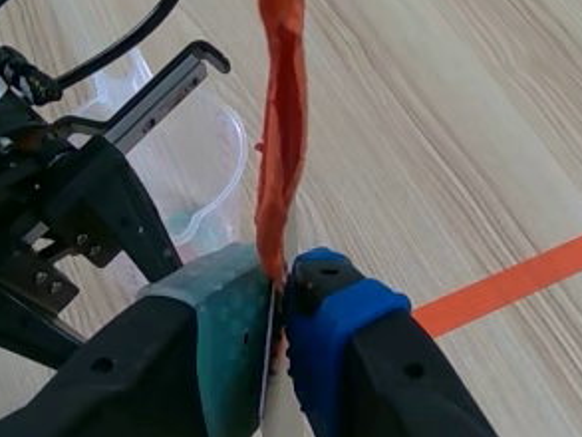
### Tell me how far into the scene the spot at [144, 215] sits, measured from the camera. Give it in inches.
About 10.2 in.

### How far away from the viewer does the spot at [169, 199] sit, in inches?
About 18.7 in.

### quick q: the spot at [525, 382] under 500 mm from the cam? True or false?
True.

